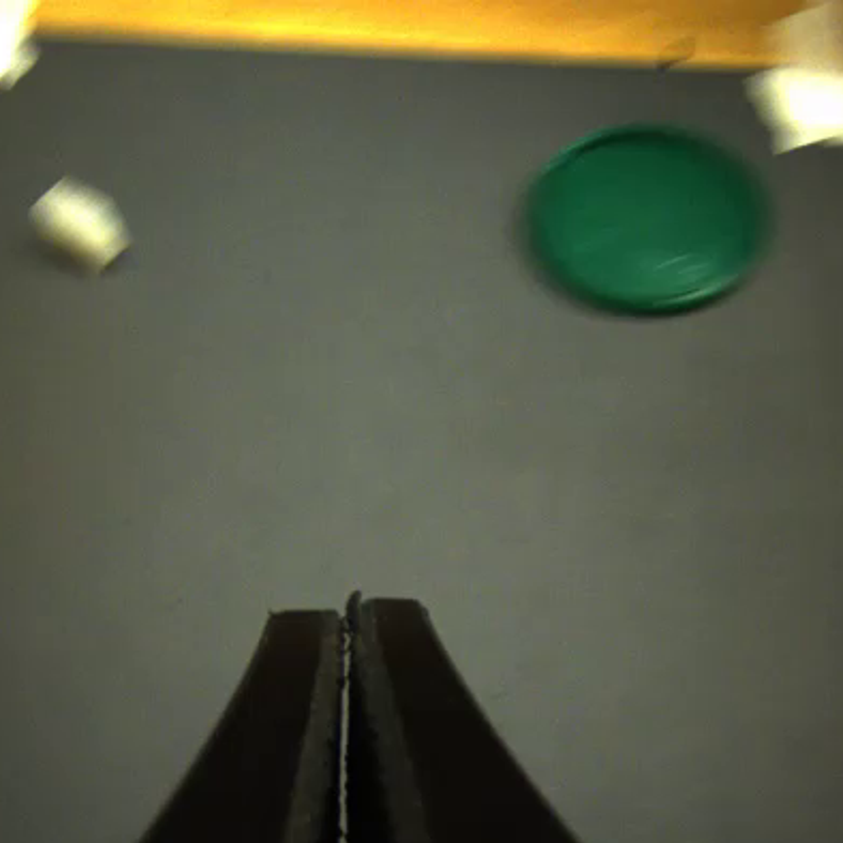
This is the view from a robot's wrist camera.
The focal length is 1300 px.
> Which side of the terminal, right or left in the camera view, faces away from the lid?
left
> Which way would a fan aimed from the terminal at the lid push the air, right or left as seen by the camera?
right
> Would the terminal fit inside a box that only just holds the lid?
yes
